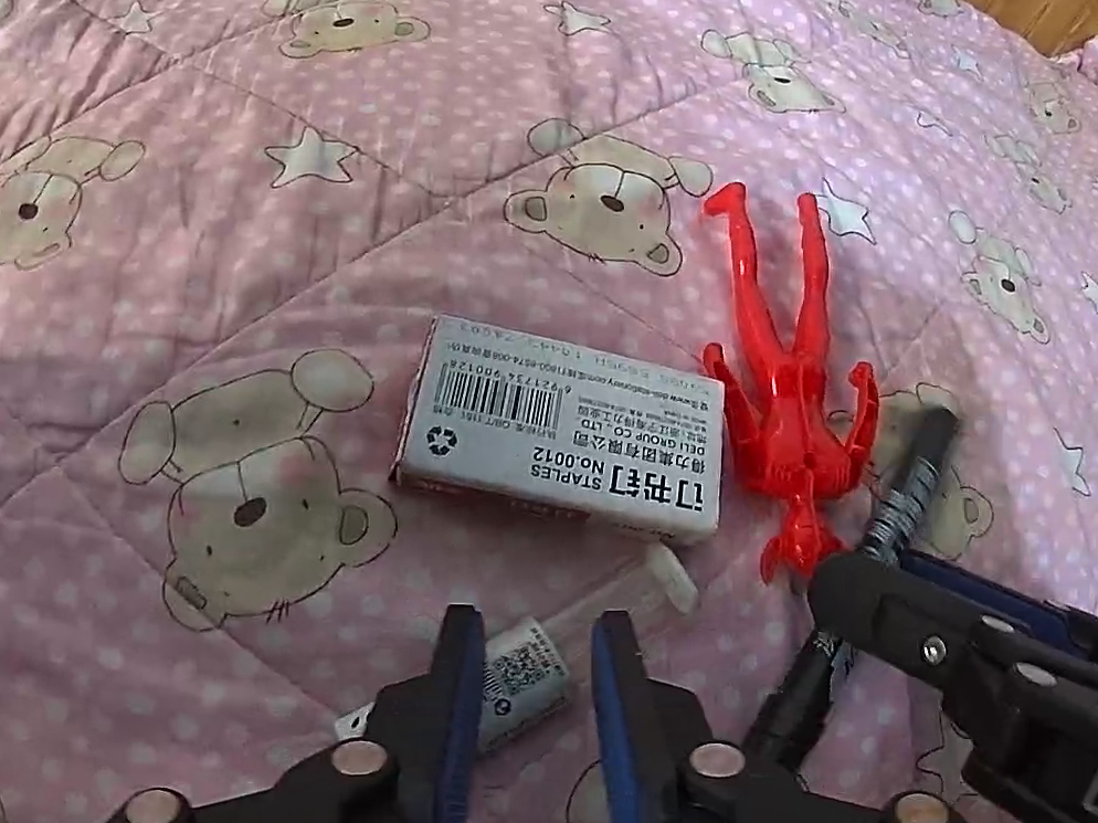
the white box max extent (millimetres) ... 68
the white box camera depth (millimetres) ... 141
